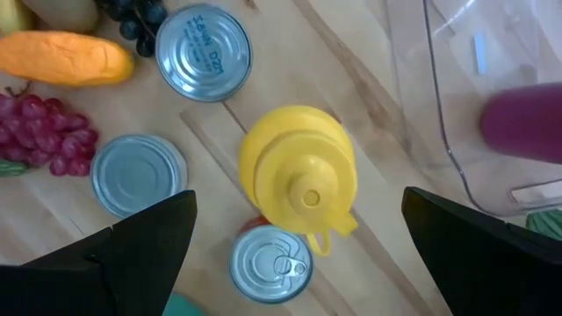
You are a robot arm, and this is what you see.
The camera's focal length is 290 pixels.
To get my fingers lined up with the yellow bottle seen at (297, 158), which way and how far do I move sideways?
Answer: Left 0.3 centimeters
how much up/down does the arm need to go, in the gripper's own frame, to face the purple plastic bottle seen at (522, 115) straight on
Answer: Up 0.3 centimeters
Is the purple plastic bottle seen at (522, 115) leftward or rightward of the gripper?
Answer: Right
